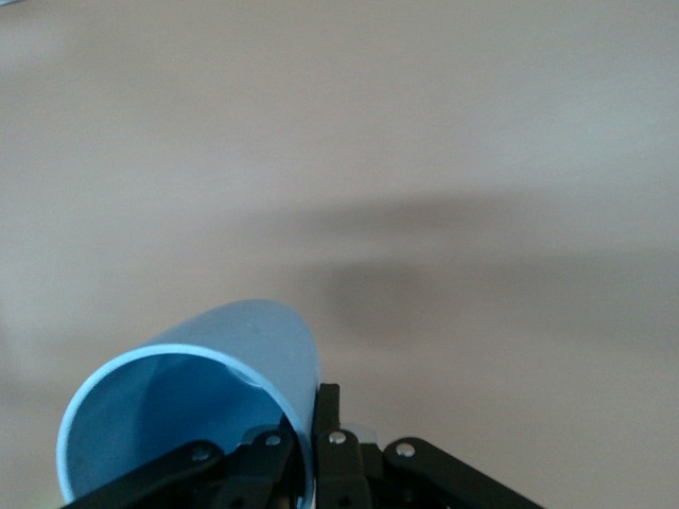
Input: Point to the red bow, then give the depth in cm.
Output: no red bow visible
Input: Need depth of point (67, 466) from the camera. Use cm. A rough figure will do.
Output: 13
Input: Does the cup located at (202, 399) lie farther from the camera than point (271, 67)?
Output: no
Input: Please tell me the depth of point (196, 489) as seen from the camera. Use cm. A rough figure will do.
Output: 10
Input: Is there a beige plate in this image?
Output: no
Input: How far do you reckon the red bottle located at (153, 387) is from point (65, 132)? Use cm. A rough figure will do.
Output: not visible
